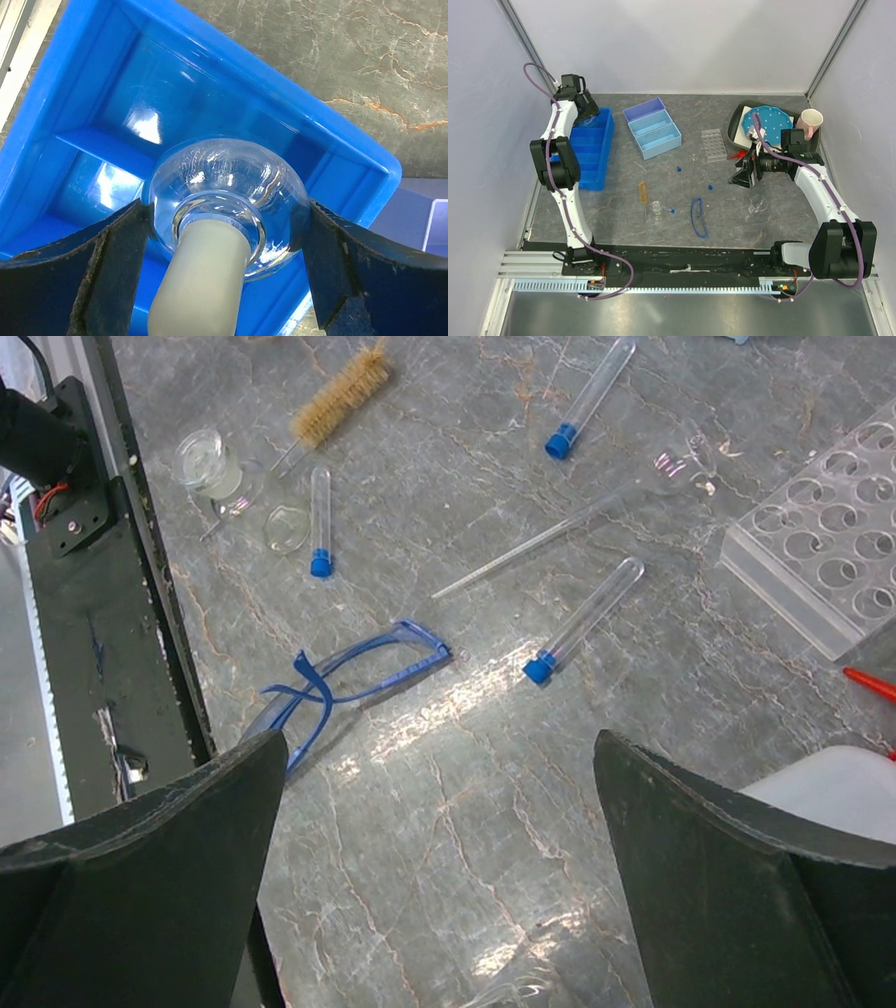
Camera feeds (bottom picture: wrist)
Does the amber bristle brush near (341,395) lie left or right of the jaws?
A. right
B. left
B
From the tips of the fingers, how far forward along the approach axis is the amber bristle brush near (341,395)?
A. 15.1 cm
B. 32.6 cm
B
